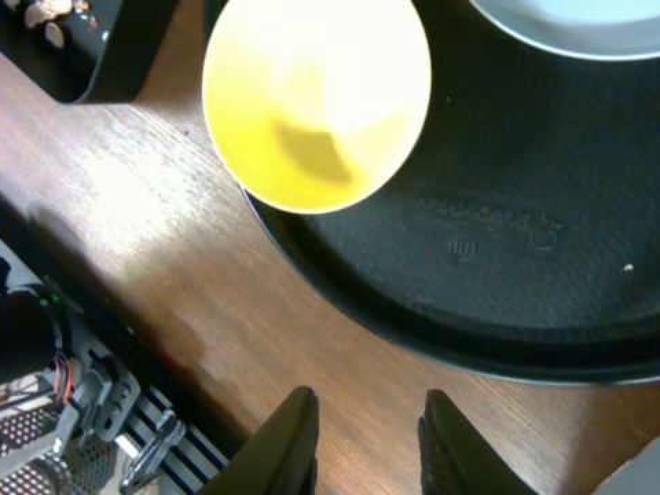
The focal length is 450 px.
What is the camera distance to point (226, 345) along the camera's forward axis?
1.048 ft

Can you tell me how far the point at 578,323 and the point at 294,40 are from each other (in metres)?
0.21

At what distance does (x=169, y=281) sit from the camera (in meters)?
0.33

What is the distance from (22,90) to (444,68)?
0.34m

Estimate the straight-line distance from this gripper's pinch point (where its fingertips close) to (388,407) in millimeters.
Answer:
191

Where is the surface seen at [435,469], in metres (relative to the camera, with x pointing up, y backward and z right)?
(-0.038, -0.075, 0.018)

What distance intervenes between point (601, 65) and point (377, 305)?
165 millimetres

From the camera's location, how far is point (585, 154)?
0.20 meters

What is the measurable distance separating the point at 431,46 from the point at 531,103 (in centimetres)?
6.1

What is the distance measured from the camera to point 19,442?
134.6 cm

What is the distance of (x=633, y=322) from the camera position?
0.670 feet

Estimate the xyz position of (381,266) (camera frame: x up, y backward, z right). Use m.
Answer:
(-0.011, -0.257, 0.030)

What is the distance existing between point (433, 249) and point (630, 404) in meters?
0.13

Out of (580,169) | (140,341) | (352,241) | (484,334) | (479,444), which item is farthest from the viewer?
(140,341)

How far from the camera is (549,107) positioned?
0.21m

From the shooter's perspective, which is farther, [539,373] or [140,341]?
[140,341]

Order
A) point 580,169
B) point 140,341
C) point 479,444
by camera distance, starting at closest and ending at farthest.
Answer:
1. point 479,444
2. point 580,169
3. point 140,341

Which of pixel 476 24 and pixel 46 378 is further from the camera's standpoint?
pixel 46 378

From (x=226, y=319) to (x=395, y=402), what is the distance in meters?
0.13

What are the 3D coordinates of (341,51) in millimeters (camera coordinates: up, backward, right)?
(108, -245, 7)

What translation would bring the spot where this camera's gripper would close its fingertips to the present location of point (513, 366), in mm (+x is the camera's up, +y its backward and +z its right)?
(-26, -125, 86)

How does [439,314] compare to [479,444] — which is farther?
[439,314]

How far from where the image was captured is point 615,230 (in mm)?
203

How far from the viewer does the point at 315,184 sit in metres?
0.25

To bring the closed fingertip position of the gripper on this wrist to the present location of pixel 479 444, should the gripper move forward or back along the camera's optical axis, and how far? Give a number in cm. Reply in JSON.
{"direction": "back", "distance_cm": 2.8}

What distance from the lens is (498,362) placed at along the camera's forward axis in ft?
0.73

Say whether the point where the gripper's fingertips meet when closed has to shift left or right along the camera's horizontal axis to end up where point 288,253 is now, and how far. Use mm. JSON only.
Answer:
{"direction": "left", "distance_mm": 31}
